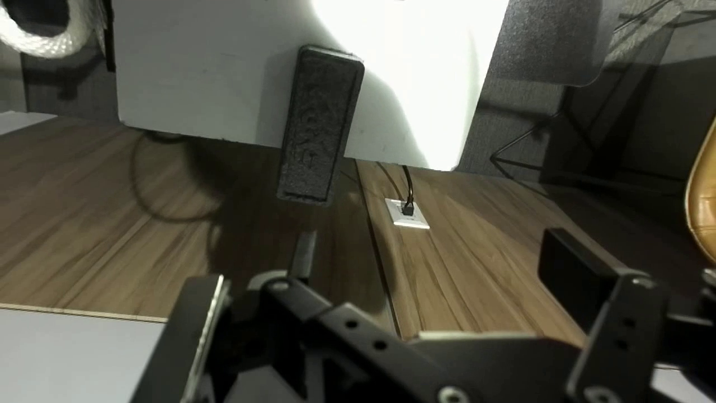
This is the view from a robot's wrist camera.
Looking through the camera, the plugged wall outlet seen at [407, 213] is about 1.03 m away.
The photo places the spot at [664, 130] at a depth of 1.35 m.
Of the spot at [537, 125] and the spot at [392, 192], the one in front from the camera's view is the spot at [392, 192].
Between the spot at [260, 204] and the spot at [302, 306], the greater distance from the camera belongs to the spot at [260, 204].
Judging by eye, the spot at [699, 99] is 1.24 m from the camera.
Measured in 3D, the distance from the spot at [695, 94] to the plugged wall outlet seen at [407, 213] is 1.00 m.
